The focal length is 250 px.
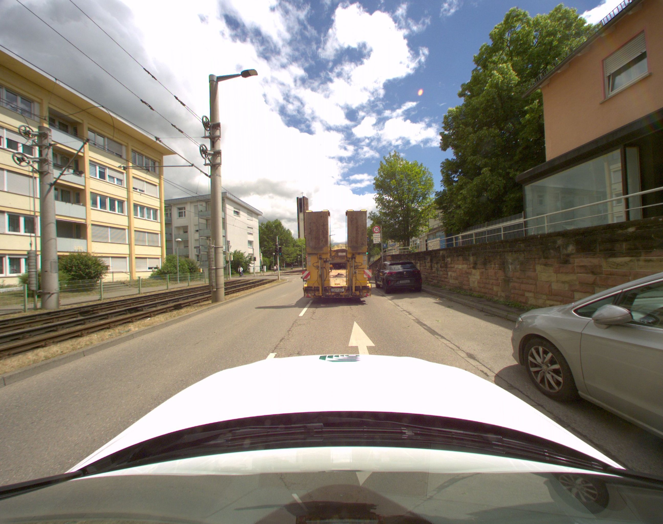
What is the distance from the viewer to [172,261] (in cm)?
2402

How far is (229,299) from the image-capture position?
421 inches

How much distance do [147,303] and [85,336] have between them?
6.66m

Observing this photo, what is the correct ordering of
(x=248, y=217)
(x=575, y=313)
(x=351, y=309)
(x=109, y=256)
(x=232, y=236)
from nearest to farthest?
(x=575, y=313) → (x=351, y=309) → (x=109, y=256) → (x=232, y=236) → (x=248, y=217)

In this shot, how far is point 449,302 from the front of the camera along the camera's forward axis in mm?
8635

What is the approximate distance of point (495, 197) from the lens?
13419 mm

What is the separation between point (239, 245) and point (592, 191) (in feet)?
151

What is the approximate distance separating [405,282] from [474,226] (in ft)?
19.1

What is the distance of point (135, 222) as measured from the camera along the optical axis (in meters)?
24.3

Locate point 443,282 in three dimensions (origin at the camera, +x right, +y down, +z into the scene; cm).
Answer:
(500, 99, 1155)

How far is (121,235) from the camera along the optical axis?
75.4 ft

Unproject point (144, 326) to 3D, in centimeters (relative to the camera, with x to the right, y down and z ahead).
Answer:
(-497, 168, 643)

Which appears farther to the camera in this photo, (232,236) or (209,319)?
(232,236)

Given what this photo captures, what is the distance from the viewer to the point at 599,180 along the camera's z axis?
7.52 metres

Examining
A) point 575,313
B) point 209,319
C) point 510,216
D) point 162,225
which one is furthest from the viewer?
point 162,225

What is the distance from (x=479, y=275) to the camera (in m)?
8.54

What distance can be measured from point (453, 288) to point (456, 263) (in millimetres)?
1129

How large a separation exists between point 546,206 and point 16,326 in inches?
708

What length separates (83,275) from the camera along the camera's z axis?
50.2ft

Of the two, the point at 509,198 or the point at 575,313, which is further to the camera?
the point at 509,198

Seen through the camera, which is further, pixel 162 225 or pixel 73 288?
pixel 162 225

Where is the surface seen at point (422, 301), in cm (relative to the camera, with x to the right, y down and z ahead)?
(321, 150, 919)

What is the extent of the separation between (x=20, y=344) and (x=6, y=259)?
17486 mm
